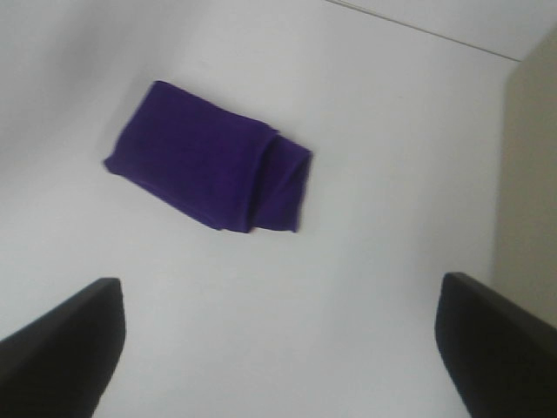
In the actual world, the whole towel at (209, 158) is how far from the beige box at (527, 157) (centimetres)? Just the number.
30.7
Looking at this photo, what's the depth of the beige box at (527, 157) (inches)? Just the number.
16.0
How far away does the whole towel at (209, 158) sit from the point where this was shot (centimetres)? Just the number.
45.5
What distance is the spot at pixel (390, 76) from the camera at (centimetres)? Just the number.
49.4
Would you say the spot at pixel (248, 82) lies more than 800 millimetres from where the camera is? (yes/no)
No
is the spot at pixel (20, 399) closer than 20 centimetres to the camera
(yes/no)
Yes
